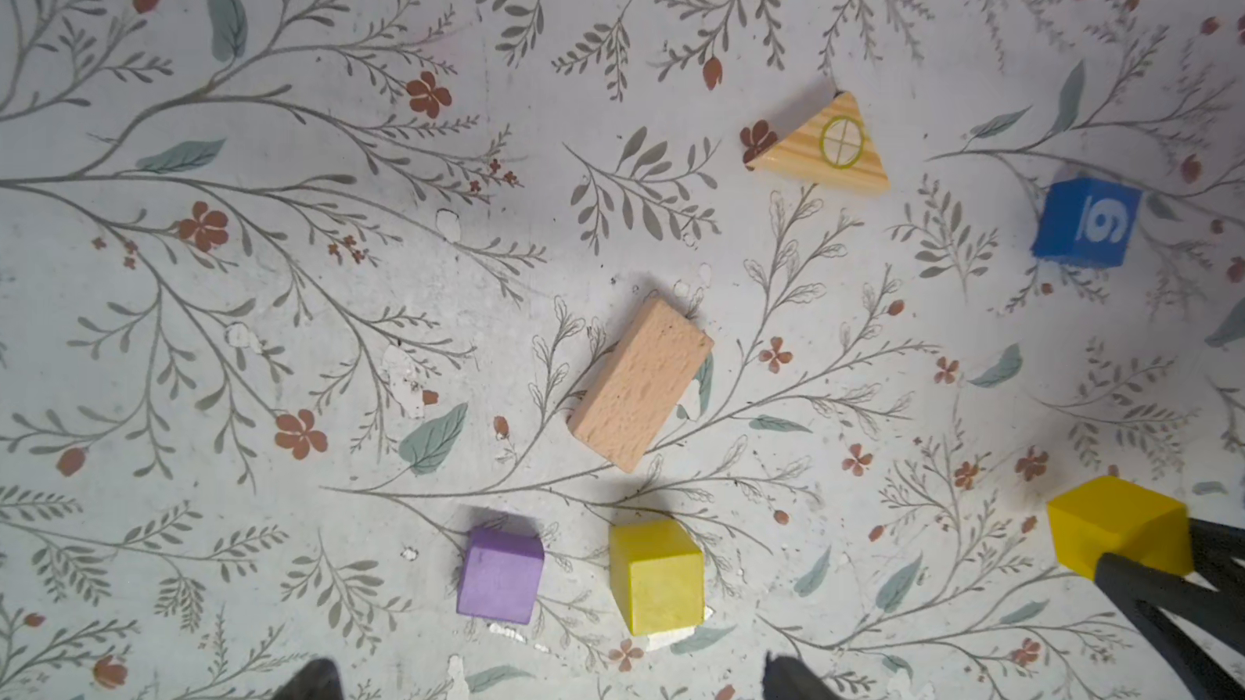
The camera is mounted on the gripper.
Edge to edge, the purple cube located at [501, 571] spans 2.9 cm.
The yellow cube located at [653, 551] is at a depth of 20.7 cm.
